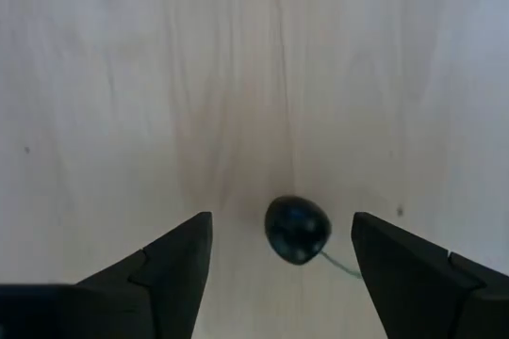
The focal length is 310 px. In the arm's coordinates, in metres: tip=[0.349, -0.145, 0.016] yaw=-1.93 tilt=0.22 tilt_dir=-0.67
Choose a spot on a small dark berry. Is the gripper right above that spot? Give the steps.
Small dark berry: pixel (298, 229)
Spot straight below the gripper: (275, 225)
Gap right in the image ≈ 0.008 m
Gap up in the image ≈ -0.001 m
Image right, in the arm's axes = (cos(yaw), sin(yaw)) = (cos(-1.93), sin(-1.93)) = (-0.352, -0.936)
Image up, in the arm's axes = (-sin(yaw), cos(yaw)) = (0.936, -0.352)
Move = gap right * image right + gap up * image up = 0.008 * (-0.352, -0.936) + (-0.001) * (0.936, -0.352) = (-0.004, -0.007) m
New position = tip + move = (0.349, -0.145) + (-0.004, -0.007) = (0.345, -0.152) m
Distance to move = sqrt((-0.004)^2 + (-0.007)^2) = 0.008 m
Lined up (within 0.02 m)? 0.008 < 0.02, so yes
